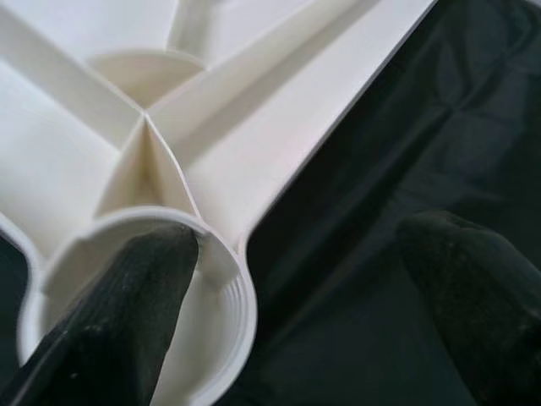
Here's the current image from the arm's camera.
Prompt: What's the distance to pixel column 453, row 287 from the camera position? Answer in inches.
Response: 2.8 inches.

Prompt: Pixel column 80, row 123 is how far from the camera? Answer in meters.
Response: 0.143 meters.

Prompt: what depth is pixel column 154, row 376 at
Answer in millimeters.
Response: 72 millimeters.

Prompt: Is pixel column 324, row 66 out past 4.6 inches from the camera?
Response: Yes.

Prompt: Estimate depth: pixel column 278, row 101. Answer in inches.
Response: 7.8 inches.

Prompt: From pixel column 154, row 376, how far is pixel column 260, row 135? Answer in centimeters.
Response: 13.4 centimeters.

